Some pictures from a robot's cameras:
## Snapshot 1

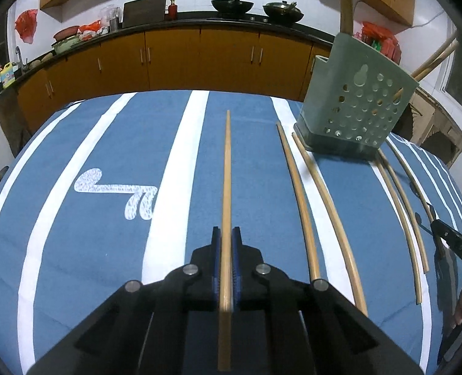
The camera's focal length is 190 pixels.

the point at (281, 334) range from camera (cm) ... 5
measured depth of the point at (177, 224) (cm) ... 13
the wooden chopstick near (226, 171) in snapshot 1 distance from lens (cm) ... 17
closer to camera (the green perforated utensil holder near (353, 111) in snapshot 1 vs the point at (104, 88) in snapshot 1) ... green perforated utensil holder near (353, 111) in snapshot 1
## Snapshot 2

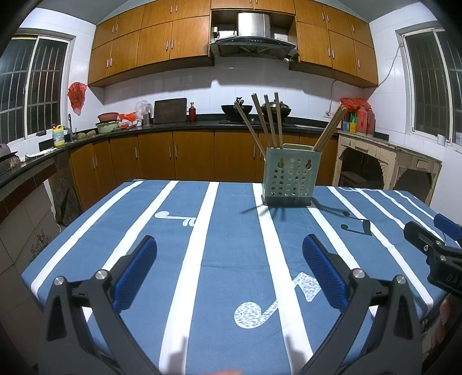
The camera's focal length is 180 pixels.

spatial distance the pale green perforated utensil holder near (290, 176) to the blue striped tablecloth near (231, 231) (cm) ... 19
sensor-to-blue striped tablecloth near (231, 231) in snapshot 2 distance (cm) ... 33
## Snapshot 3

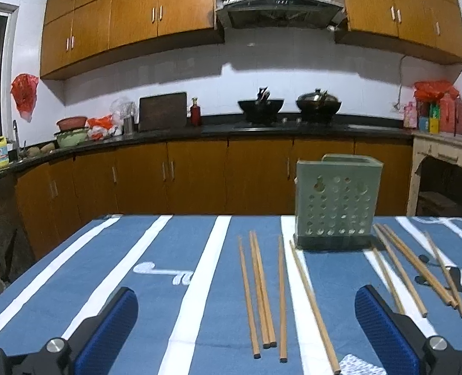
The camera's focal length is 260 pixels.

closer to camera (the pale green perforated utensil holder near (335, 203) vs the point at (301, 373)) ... point at (301, 373)
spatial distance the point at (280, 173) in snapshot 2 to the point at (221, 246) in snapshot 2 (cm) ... 22
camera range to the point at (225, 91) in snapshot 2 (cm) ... 185
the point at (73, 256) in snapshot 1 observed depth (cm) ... 10
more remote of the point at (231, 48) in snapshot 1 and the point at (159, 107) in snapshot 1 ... point at (231, 48) in snapshot 1
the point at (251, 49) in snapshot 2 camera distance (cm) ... 142
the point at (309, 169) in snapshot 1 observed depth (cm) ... 19
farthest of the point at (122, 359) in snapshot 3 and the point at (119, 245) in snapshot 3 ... point at (119, 245) in snapshot 3
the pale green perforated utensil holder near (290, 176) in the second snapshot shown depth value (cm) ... 40
